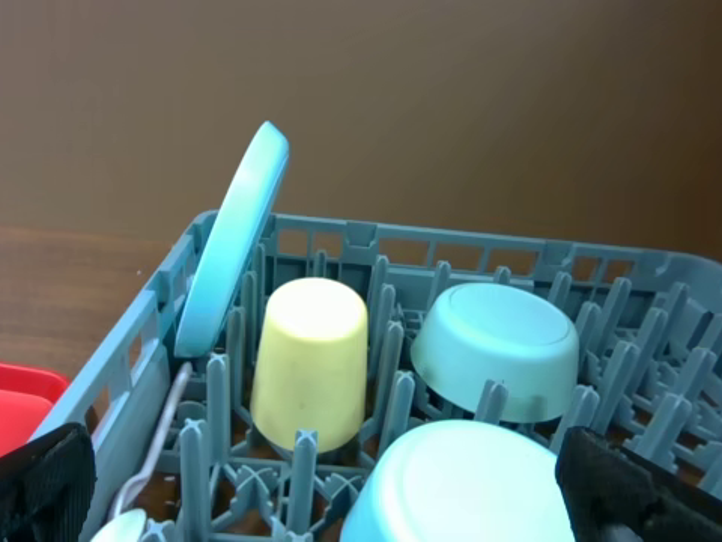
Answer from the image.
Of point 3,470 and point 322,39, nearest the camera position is point 3,470.
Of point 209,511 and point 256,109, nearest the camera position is point 209,511.
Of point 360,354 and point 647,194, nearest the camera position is point 360,354.
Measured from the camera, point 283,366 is 26.4 centimeters away.
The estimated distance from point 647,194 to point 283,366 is 54.9 centimeters.
